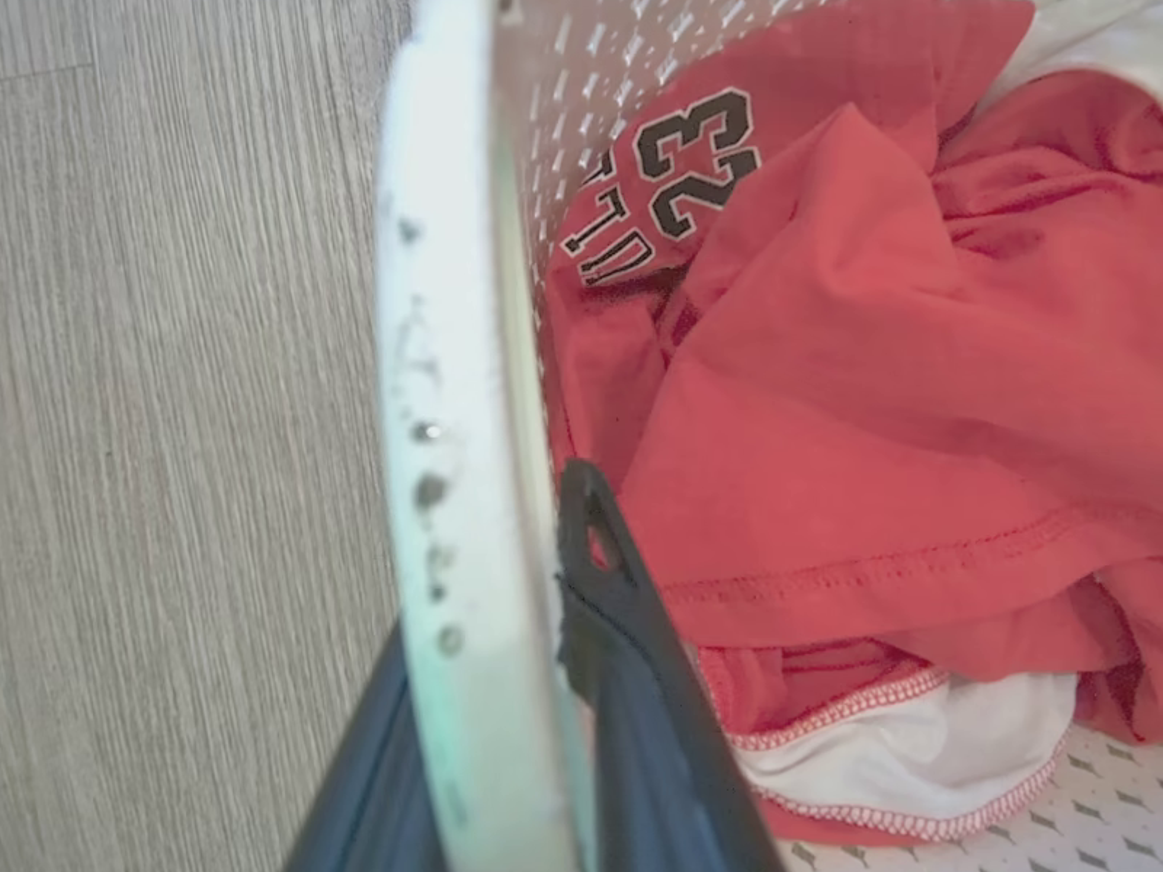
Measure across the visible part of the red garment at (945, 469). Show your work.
Actual span: about 18.0 cm
Opposite edges: (815, 707), (1150, 99)
Apparent span = sqrt((1150 - 815)^2 + (707 - 99)^2) = 694 px
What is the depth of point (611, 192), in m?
0.180
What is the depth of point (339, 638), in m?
0.236
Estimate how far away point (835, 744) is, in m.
0.164
